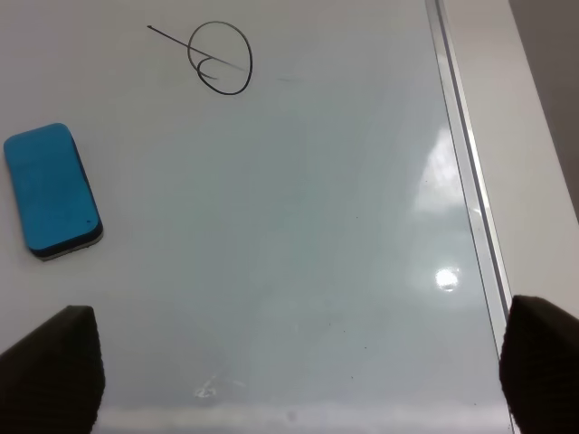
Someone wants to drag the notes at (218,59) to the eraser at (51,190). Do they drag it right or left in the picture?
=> Left.
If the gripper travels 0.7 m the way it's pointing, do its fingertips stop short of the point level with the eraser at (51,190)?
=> No.
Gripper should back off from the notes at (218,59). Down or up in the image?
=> Down.
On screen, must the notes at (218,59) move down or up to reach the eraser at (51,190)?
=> Down.
